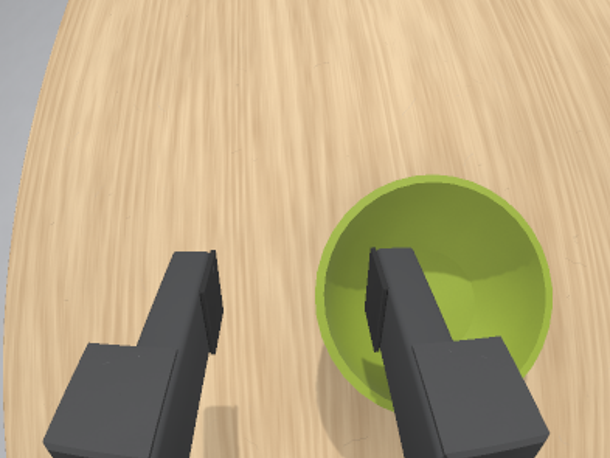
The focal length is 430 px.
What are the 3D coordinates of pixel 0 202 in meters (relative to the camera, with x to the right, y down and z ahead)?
(-0.826, -0.063, 0.976)

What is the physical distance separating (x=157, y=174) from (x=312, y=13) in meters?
0.122

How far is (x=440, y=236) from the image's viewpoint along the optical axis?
172mm

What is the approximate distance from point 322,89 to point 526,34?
128 millimetres

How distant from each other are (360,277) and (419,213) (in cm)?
3.4

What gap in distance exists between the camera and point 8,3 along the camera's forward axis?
1.224 m

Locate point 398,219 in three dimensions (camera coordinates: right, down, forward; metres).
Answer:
(0.036, -0.004, 0.167)

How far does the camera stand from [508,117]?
0.195 meters

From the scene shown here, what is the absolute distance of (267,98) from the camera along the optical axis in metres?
0.204

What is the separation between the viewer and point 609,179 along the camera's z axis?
0.183 m

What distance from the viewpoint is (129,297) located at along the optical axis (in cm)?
17.9

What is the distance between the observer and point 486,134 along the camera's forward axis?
7.58 inches

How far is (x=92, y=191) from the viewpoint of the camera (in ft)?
0.638

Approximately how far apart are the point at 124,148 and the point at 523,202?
193 millimetres

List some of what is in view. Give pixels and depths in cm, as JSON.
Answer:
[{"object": "bowl", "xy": [458, 263], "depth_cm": 17.2}]
